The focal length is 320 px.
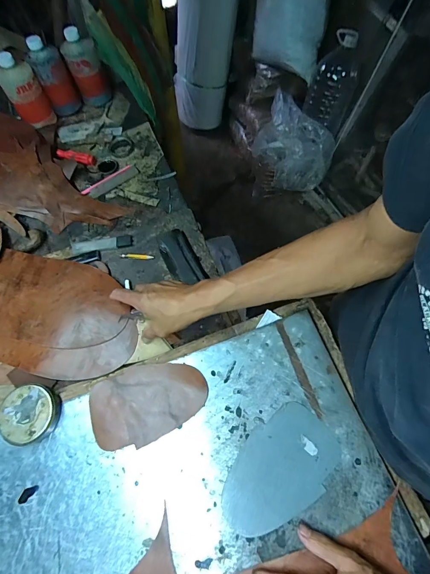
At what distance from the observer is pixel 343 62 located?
1283 millimetres

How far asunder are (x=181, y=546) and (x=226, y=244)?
3.768 feet

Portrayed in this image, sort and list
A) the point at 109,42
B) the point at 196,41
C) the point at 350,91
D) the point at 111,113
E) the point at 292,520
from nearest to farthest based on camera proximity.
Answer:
1. the point at 292,520
2. the point at 109,42
3. the point at 111,113
4. the point at 350,91
5. the point at 196,41

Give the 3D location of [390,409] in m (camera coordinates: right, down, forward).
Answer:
(0.181, 0.126, 0.326)

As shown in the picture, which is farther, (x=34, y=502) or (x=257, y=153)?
(x=257, y=153)

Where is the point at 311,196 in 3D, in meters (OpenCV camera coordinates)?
(0.484, -0.454, 1.588)

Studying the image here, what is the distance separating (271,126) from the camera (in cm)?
153.2

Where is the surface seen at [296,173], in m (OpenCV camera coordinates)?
(0.375, -0.522, 1.450)

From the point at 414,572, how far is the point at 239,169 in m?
1.878

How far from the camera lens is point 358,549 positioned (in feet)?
1.194

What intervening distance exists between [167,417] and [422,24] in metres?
1.489

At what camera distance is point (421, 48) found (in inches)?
44.77

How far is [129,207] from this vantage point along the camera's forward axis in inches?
25.63

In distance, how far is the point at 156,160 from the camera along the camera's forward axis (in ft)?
2.286

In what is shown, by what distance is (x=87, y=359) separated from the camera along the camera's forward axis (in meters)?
0.487

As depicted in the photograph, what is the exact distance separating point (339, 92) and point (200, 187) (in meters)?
0.761

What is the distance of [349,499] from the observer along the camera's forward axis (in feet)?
1.258

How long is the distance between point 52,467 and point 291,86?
166.4 cm

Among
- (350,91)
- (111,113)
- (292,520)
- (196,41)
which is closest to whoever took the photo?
(292,520)

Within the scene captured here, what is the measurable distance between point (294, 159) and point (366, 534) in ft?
4.576

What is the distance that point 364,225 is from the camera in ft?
1.099

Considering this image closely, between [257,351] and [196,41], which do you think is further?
[196,41]

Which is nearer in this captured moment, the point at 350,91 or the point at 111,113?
the point at 111,113
